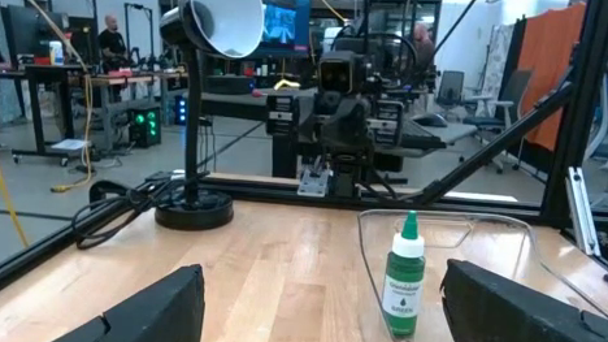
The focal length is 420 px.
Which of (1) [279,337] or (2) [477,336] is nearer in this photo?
(2) [477,336]

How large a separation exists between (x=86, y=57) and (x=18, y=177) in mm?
1397

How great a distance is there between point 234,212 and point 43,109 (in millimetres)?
4783

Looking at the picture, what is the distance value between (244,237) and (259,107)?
26.55 inches

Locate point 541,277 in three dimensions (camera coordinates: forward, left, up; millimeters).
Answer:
(553, -308, -139)

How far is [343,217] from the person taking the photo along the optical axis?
0.731 m

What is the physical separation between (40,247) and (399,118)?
487mm

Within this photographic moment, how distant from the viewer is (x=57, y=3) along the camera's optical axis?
4.724 metres

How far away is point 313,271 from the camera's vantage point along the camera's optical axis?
1.738 ft

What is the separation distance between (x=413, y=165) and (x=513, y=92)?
3857mm

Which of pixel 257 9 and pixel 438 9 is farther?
pixel 438 9

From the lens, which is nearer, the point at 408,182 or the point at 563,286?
the point at 563,286

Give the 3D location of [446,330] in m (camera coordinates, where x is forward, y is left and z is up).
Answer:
(0.422, -0.143, -0.162)

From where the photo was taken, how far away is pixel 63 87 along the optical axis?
420.9cm

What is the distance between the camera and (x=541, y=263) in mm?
594

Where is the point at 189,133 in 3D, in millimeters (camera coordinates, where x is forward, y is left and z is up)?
(662, 183, 59)

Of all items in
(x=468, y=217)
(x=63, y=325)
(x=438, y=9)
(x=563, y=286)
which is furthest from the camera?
(x=438, y=9)

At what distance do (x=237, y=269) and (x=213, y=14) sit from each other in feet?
1.177

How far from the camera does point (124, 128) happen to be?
4701mm

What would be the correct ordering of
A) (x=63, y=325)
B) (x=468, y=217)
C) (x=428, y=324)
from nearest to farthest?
(x=63, y=325) < (x=428, y=324) < (x=468, y=217)

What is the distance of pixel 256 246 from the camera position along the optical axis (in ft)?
1.949

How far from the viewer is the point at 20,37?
4.220m

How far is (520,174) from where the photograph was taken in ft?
13.919
